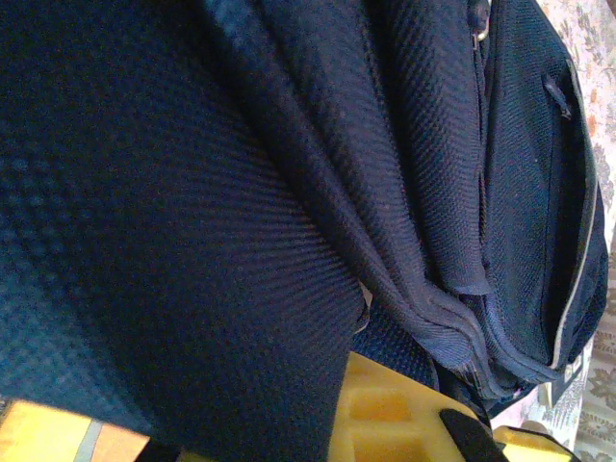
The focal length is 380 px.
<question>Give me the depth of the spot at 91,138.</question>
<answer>Around 4.4 centimetres.</answer>
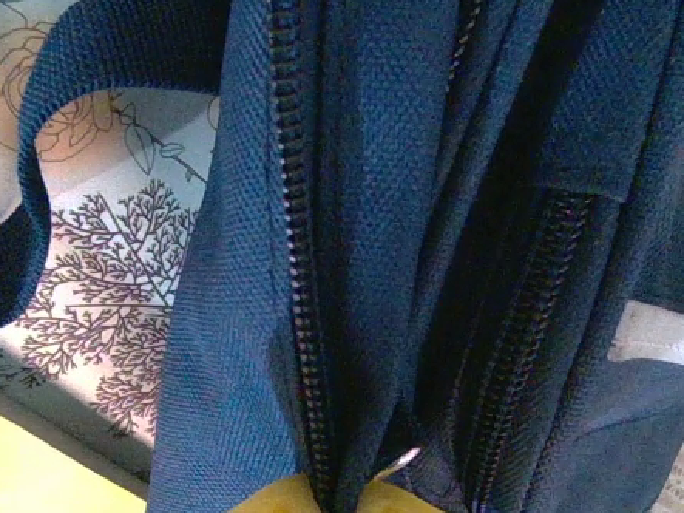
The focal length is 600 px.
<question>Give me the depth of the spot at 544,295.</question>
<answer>Around 9.9 centimetres.</answer>
